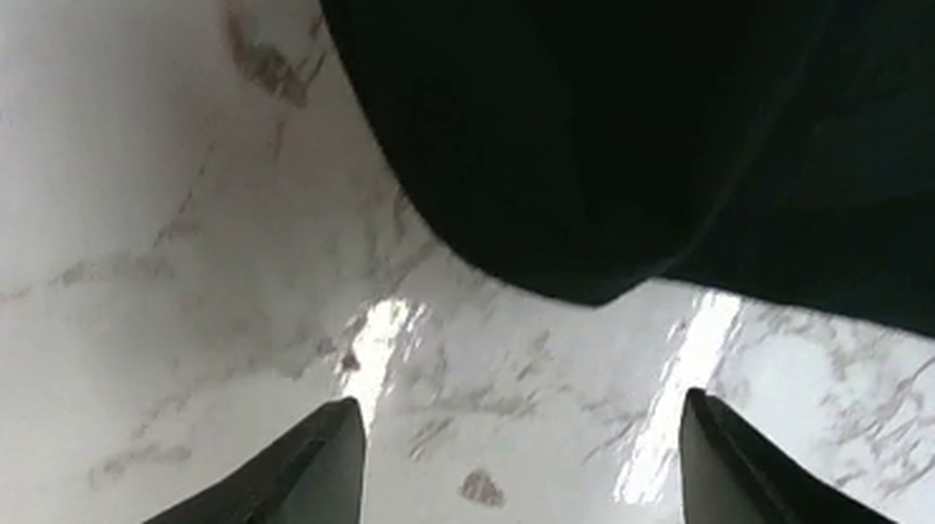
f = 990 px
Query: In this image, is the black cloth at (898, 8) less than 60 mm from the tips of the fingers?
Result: no
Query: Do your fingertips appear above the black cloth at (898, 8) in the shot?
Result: no
